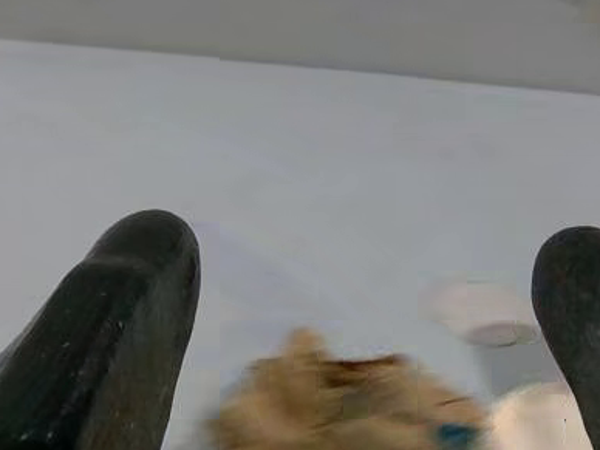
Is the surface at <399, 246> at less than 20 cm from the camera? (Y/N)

N

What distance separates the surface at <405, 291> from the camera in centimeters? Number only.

31.4

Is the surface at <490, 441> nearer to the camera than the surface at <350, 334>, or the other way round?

surface at <490, 441>

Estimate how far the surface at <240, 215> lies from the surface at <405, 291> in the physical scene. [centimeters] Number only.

10.5

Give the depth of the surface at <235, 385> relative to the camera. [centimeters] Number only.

23.8

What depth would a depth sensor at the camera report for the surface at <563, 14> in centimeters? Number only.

76.3

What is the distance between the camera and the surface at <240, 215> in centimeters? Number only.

35.8

